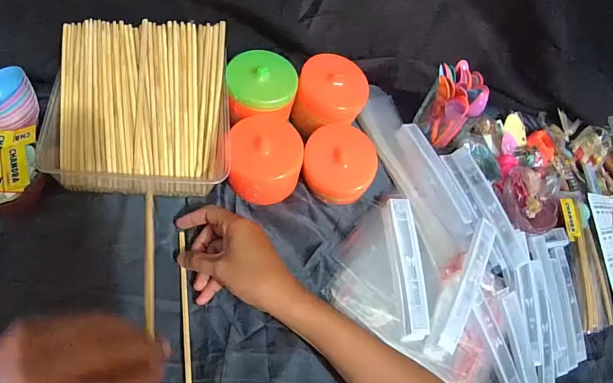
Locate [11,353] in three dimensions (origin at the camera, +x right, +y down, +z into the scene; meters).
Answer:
(-0.161, 0.089, 0.166)

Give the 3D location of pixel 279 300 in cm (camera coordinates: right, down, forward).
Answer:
(-2.1, 9.0, 32.7)

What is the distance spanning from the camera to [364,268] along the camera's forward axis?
16.54 inches

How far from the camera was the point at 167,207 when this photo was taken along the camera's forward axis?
41.0cm

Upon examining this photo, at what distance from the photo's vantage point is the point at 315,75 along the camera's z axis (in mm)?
453

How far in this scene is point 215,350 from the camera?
342 mm

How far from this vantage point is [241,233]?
1.146 ft

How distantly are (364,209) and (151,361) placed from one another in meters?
0.319

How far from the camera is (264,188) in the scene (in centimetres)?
41.5

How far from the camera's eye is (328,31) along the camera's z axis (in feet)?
1.632

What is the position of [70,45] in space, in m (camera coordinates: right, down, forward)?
(-0.249, -0.177, 0.378)

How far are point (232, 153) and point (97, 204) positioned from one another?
0.500 ft

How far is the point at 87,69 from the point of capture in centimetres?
37.7

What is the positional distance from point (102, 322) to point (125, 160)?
22.2cm

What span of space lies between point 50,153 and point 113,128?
7.6 centimetres

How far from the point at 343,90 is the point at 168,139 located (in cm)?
20.8

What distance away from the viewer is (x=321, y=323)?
324mm

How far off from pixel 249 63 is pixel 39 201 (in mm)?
275
